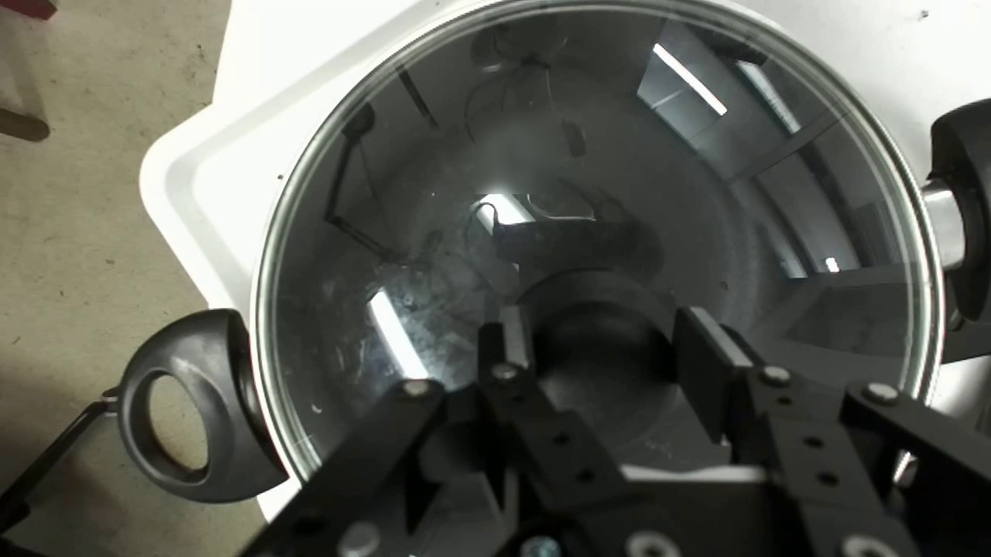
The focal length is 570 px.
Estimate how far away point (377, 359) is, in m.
0.227
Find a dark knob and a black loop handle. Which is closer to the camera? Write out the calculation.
Dark knob: at (604, 356), depth ≈ 16.6 cm
Black loop handle: at (231, 418), depth ≈ 25.3 cm
Compare the depths: 16.6 < 25.3
Answer: dark knob
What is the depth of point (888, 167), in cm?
20.6
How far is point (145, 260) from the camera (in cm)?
115.2
